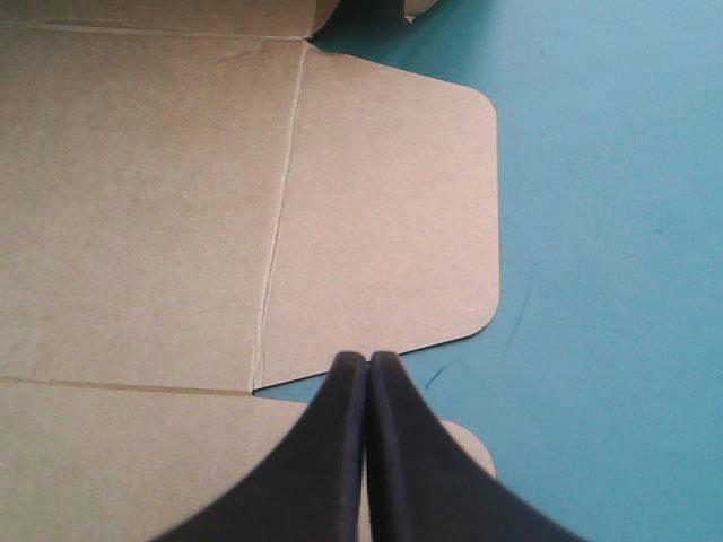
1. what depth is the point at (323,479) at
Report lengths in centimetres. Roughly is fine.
Roughly 7cm from the viewpoint.
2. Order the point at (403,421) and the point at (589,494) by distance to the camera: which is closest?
That would be the point at (403,421).
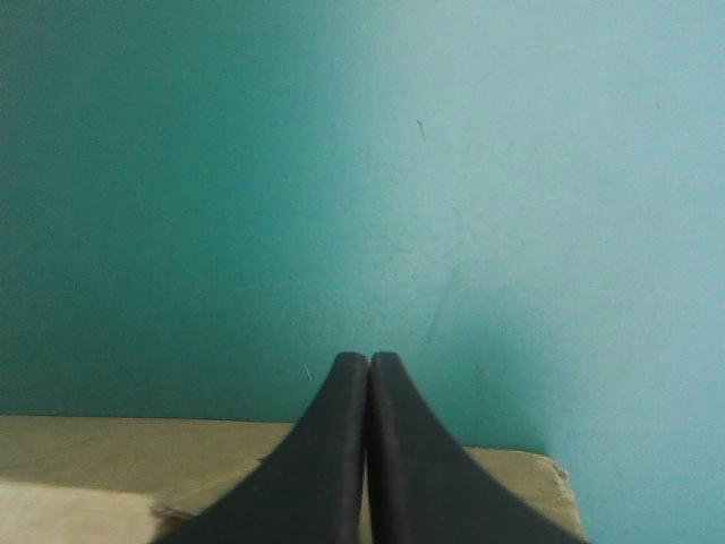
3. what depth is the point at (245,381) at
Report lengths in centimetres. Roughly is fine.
Roughly 33cm from the viewpoint.
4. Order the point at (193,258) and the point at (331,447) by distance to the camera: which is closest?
That would be the point at (331,447).
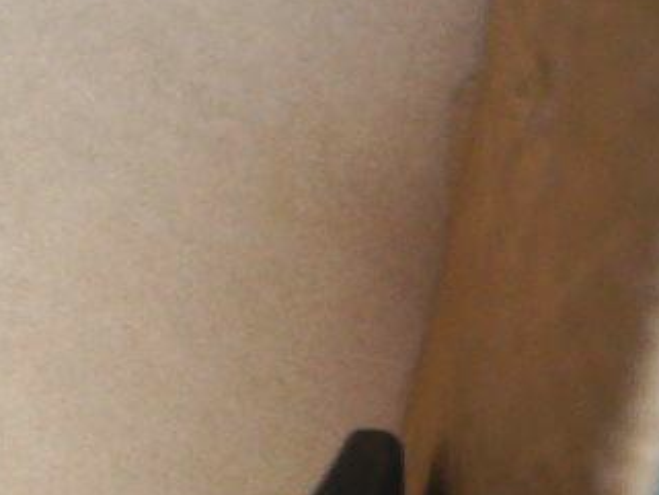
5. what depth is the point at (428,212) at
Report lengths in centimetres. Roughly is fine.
Roughly 16cm from the viewpoint.
